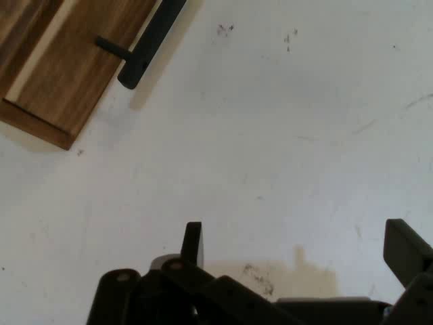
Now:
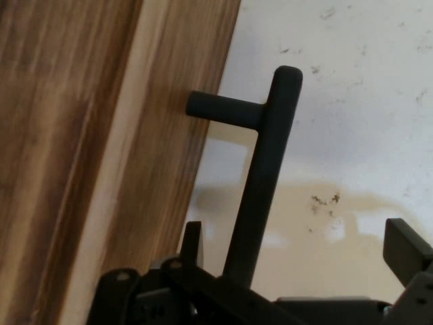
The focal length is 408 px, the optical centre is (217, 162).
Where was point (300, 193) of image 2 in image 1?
[213, 22]
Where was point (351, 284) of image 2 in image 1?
[226, 73]
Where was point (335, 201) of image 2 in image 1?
[231, 29]
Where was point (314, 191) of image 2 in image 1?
[221, 22]
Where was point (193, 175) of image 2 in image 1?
out of view
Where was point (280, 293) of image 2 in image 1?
[187, 73]
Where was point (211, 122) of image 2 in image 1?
out of view
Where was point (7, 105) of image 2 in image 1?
out of view
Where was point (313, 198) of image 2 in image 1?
[220, 26]
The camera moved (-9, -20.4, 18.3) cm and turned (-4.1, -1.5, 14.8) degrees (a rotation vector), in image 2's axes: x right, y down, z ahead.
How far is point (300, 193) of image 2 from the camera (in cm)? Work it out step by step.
Same point in image 1: (213, 22)
Lens distortion: small
With the camera's turn undone = (213, 22) rotated by (4.1, 1.5, -14.8) degrees = (183, -7)
Parallax in y = -7 - 193 = -200 px
Pixels from centre = -7 - 162 = -169 px
Depth = (focal length · move down - pixels from centre · move ahead) / parallax = (408 · (-20.4) - (-169) · 18.3) / (-200) = (-8323.2 - (-3092.7)) / (-200) = -5230.5 / (-200) = 26.2 cm
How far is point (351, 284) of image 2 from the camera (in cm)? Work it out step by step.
Same point in image 1: (226, 73)
Lens distortion: small
With the camera's turn undone = (226, 73) rotated by (4.1, 1.5, -14.8) degrees = (210, 41)
Parallax in y = 41 - 284 = -243 px
Pixels from centre = 41 - 162 = -121 px
Depth = (focal length · move down - pixels from centre · move ahead) / parallax = (408 · (-20.4) - (-121) · 18.3) / (-243) = (-8323.2 - (-2214.3)) / (-243) = -6108.9 / (-243) = 25.1 cm
